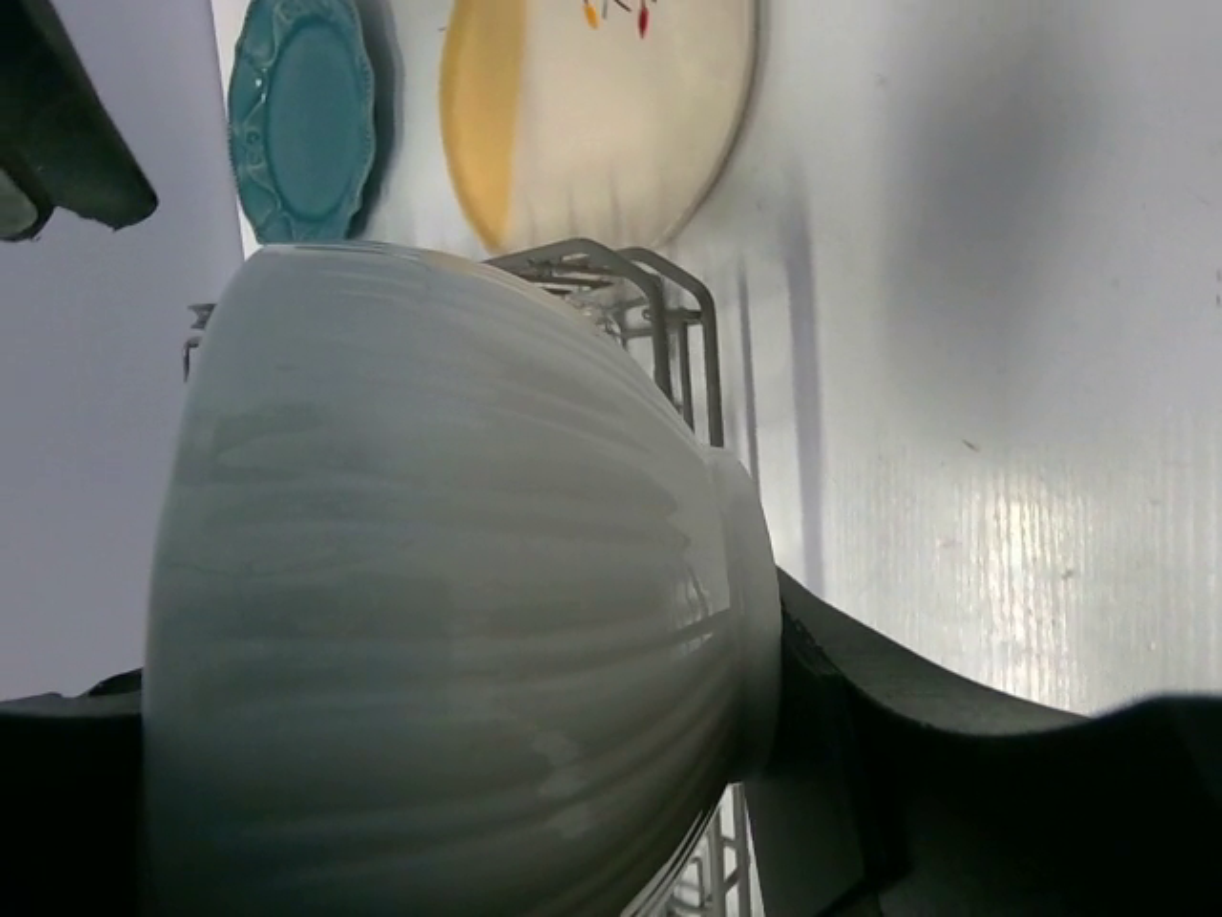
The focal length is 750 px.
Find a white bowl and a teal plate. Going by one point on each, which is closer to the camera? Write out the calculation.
White bowl: at (464, 612), depth ≈ 6.7 cm
Teal plate: at (302, 77), depth ≈ 54.0 cm
Compare the depths: 6.7 < 54.0
Answer: white bowl
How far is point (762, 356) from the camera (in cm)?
34.3
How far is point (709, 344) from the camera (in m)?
0.354
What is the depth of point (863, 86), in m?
0.297
